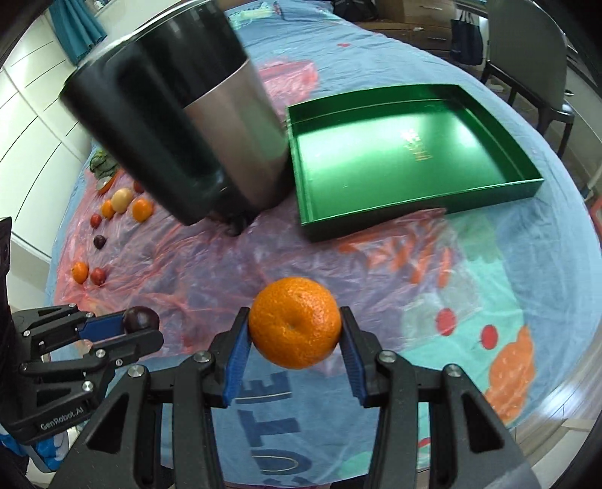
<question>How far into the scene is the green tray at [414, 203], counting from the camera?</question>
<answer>approximately 18.0 cm</answer>
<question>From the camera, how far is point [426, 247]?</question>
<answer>approximately 17.8 cm</answer>
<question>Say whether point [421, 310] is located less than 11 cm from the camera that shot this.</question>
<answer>no</answer>
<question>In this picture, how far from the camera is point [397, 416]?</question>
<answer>approximately 4.8 cm</answer>
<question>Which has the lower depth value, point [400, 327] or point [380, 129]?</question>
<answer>point [400, 327]</answer>
